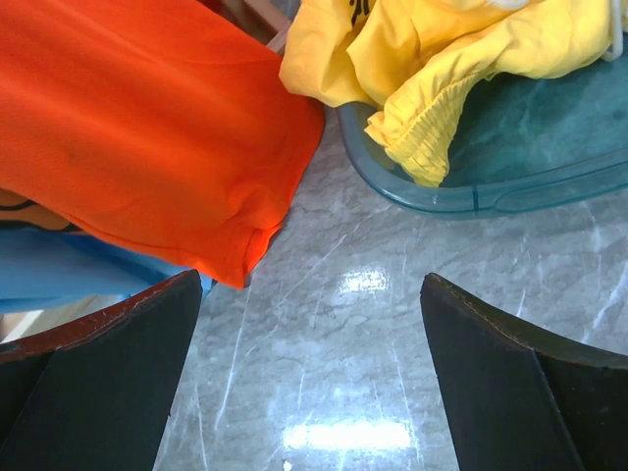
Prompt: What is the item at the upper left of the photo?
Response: It is a piece of bright orange-red fabric, possibly a garment.

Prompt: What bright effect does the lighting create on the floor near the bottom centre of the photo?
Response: A glossy white reflection

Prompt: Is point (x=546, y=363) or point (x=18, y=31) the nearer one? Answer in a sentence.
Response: Of the two, point (x=546, y=363) and point (x=18, y=31), the one nearest the camera is point (x=546, y=363).

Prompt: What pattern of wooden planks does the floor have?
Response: None; it's grey and marble-like

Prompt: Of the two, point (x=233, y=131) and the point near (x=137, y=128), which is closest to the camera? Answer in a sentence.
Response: Of the two, point (x=233, y=131) and the point near (x=137, y=128), the one nearest the camera is the point near (x=137, y=128).

